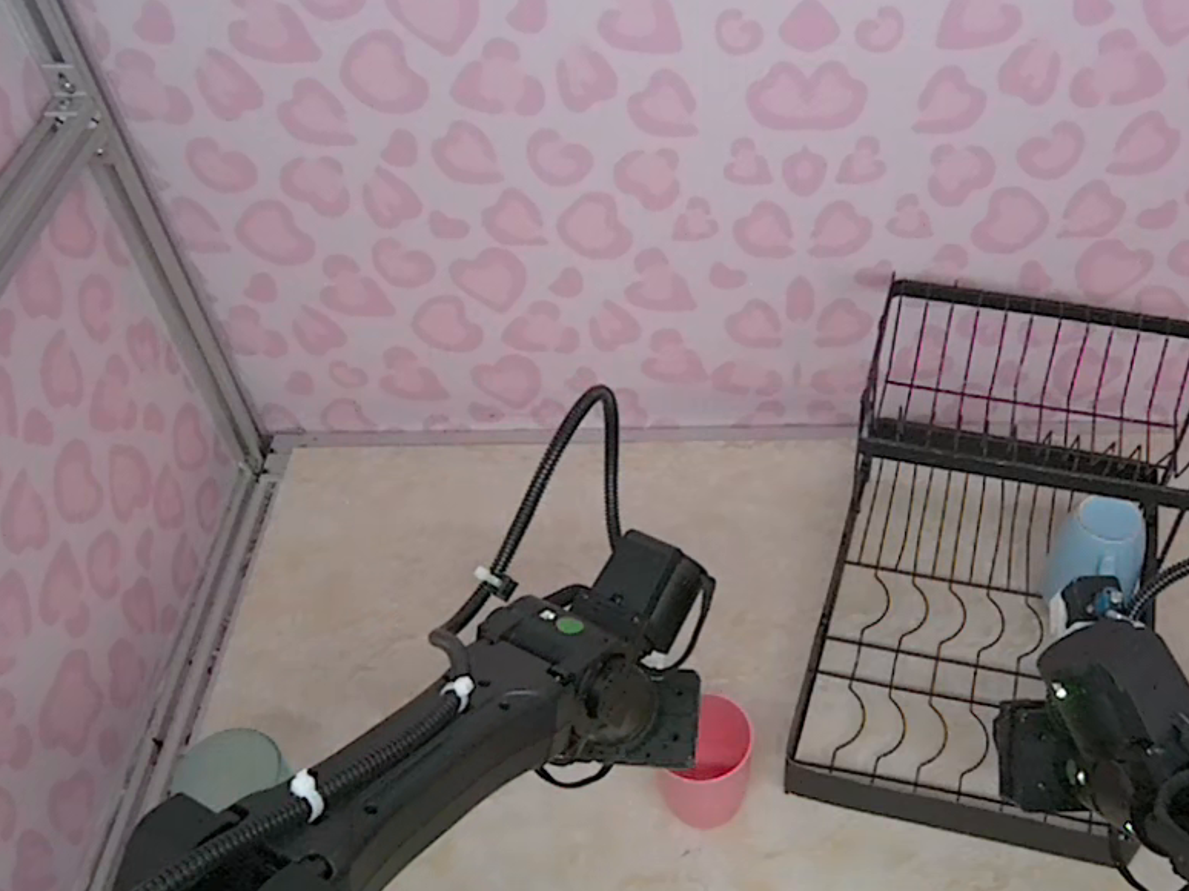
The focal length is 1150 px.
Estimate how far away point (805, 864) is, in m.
0.929
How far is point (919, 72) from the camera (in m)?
0.970
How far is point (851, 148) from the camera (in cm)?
101.7
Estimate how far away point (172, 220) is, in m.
1.052
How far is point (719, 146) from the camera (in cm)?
101.9
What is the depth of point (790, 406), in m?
1.241
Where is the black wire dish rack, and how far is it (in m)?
(1033, 464), 0.870 m
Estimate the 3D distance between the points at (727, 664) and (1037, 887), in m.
0.325
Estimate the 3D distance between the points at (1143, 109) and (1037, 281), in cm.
19.1
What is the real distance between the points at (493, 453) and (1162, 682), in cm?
79.7
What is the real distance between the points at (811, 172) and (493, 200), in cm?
29.1
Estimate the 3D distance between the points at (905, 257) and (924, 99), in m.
0.158
